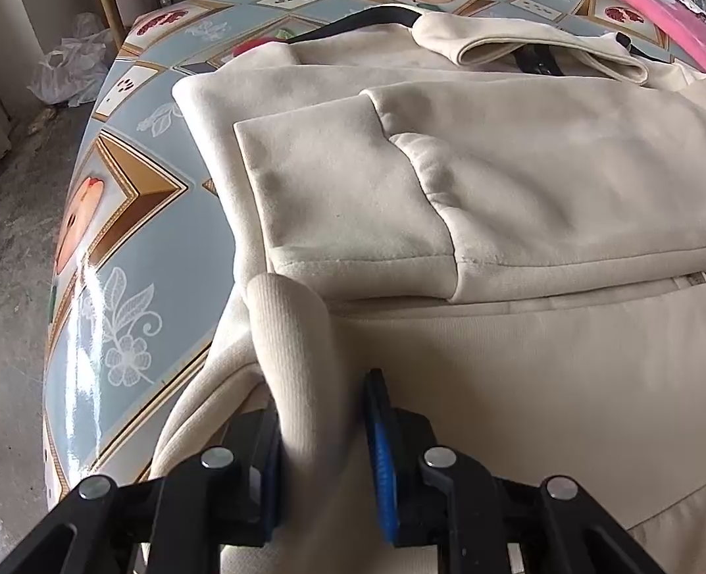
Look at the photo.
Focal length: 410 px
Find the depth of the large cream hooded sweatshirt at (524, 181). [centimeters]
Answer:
17.5 cm.
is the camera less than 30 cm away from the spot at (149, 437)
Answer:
Yes.
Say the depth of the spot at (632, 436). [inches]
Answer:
4.5 in.
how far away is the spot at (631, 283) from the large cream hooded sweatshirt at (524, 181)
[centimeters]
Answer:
6.9 cm.
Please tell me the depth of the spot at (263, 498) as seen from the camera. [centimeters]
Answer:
7.2 cm.
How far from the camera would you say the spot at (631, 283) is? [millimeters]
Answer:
145 mm.
